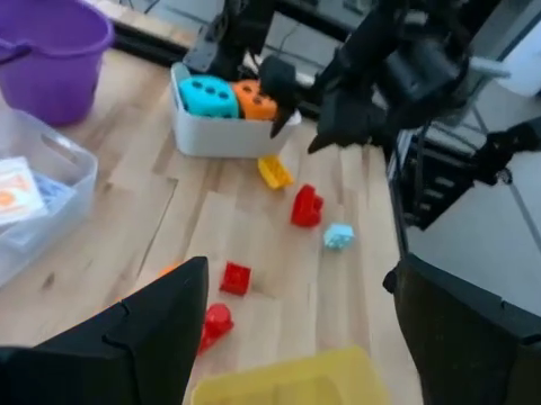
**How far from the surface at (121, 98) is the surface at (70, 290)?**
~0.351 meters

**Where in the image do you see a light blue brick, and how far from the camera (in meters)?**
(338, 235), 0.525 meters

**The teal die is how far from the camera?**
~0.547 meters

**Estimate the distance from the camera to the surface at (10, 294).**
~0.360 meters

